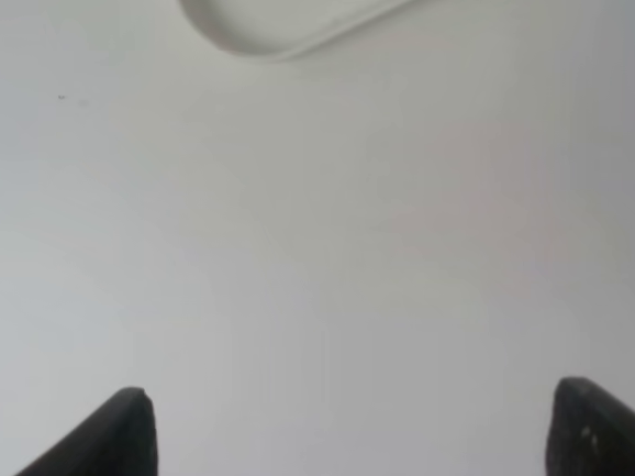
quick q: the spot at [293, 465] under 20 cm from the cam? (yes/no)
No.
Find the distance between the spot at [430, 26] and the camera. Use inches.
Approximately 10.0 in.
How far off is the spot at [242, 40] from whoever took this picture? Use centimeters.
Approximately 26.4 cm.
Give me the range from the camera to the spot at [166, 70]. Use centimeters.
Approximately 27.1 cm.
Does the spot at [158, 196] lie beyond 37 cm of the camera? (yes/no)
No.
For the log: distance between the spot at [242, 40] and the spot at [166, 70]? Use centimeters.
Approximately 3.4 cm.
